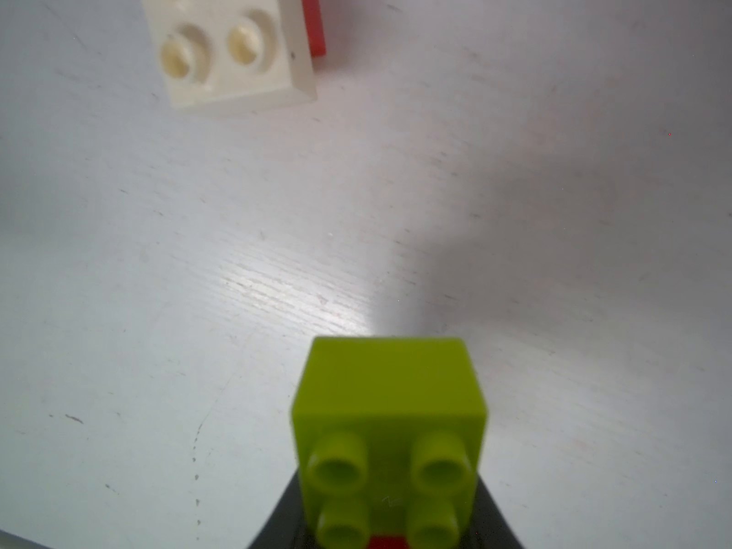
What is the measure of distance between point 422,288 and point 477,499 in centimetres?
6.9

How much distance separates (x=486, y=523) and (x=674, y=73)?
0.129m

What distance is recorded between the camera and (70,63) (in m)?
0.110

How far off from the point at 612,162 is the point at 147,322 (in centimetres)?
19.3

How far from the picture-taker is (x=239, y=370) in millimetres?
145

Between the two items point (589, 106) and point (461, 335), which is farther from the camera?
point (461, 335)

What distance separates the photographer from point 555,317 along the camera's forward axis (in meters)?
0.118

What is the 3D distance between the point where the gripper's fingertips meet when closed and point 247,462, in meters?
0.105

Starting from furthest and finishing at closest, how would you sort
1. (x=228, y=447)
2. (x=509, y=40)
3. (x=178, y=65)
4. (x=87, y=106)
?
(x=228, y=447), (x=87, y=106), (x=509, y=40), (x=178, y=65)

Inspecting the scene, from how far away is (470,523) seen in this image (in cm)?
6.1

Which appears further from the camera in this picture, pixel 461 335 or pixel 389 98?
pixel 461 335

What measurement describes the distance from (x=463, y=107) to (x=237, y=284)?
106 millimetres

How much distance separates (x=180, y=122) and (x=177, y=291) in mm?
63

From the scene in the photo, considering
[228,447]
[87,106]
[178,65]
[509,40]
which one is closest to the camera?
[178,65]

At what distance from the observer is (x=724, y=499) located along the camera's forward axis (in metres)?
0.135

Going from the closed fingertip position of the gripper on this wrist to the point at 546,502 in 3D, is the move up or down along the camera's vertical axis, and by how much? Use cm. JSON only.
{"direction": "down", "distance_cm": 5.5}

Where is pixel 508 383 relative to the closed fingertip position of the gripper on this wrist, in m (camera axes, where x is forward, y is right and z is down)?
(0.035, 0.057, -0.007)

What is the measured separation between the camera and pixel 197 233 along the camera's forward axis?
4.92 inches

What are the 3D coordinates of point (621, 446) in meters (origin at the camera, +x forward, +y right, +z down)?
(0.133, 0.114, 0.072)

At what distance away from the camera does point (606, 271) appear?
0.362 ft

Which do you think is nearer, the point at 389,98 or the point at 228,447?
the point at 389,98

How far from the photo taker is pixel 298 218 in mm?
118

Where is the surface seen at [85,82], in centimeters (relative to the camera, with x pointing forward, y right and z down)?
(11.2, -9.8, -6.3)

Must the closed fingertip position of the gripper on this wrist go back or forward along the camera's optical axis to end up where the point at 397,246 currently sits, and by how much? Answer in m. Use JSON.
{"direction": "forward", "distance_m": 0.022}

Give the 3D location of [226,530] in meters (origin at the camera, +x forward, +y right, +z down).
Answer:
(0.185, -0.082, 0.140)

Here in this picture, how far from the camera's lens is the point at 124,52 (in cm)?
10.7

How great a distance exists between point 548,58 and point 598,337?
9.7 cm
